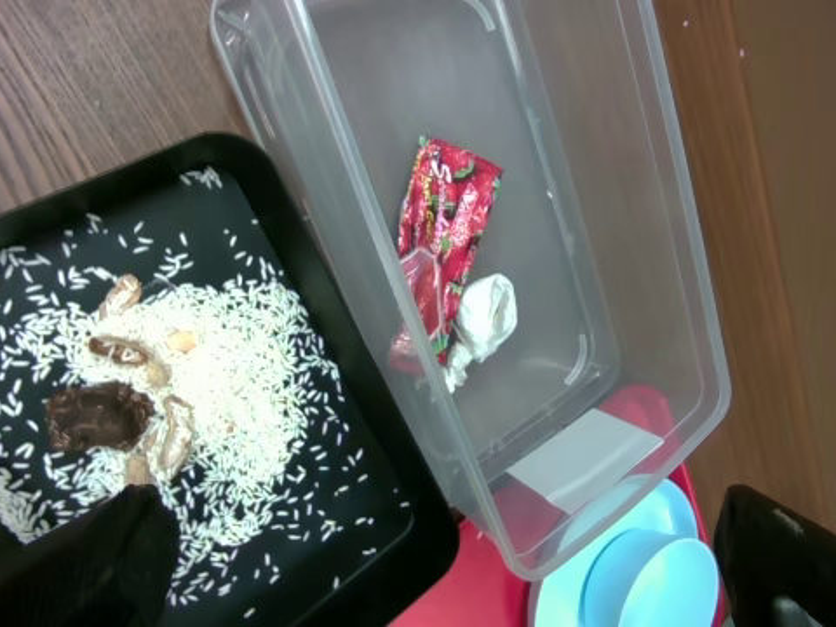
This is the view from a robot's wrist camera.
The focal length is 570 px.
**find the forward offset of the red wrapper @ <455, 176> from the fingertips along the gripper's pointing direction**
0.264 metres

